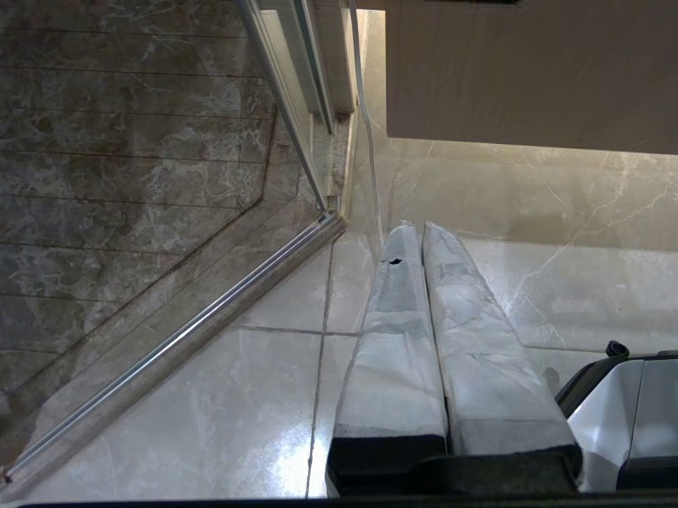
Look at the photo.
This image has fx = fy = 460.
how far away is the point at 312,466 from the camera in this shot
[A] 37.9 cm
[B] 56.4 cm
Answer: [B]
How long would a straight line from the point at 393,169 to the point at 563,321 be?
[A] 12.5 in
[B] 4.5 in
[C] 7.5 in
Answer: [A]
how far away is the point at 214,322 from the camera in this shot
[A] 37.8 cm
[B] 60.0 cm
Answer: [B]
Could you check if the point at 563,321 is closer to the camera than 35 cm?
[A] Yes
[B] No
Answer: [B]
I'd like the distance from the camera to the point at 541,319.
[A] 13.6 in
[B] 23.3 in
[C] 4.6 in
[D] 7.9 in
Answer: [B]
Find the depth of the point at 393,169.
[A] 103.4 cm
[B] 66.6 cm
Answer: [B]
